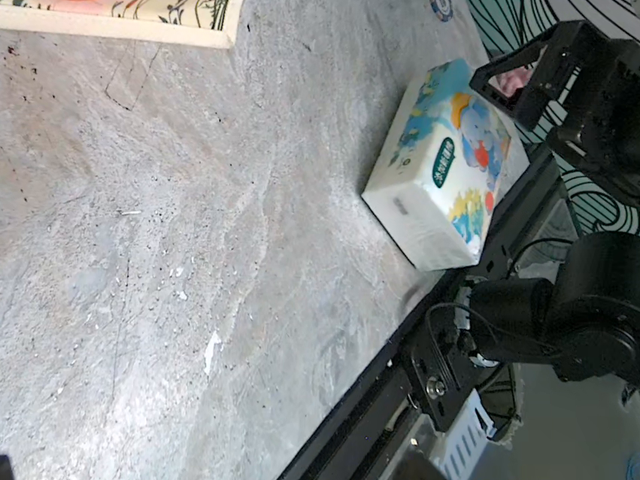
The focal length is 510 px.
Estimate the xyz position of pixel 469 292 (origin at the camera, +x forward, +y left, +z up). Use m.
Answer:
(0.480, -0.120, -0.039)

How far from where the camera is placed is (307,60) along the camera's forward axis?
1.292 ft

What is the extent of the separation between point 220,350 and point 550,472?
1.345 ft

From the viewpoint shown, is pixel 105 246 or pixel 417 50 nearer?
pixel 105 246

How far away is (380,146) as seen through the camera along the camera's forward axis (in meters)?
0.450

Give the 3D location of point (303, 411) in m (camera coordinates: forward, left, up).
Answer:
(0.345, 0.015, -0.102)

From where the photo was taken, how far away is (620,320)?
38.5 cm

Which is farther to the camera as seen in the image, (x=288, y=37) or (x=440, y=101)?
(x=440, y=101)

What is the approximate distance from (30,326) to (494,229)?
47.5cm

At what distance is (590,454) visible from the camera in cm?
65.0

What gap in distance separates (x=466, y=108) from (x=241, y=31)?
0.194 metres

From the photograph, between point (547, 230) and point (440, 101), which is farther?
point (547, 230)

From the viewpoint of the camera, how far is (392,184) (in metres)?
0.393

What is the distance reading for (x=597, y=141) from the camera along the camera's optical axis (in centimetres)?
35.7

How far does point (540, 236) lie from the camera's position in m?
0.645

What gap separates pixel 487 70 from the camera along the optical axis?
0.414 meters

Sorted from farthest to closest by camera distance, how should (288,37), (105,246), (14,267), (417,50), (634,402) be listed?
1. (634,402)
2. (417,50)
3. (288,37)
4. (105,246)
5. (14,267)

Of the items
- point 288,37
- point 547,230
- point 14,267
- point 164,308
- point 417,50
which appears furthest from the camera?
point 547,230

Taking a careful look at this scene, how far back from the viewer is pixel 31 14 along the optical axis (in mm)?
222

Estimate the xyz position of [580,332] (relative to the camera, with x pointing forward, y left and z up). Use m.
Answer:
(0.397, -0.167, -0.055)

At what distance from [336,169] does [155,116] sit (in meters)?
0.161

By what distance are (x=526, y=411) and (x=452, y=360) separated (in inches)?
5.91

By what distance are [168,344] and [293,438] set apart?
10.7 centimetres
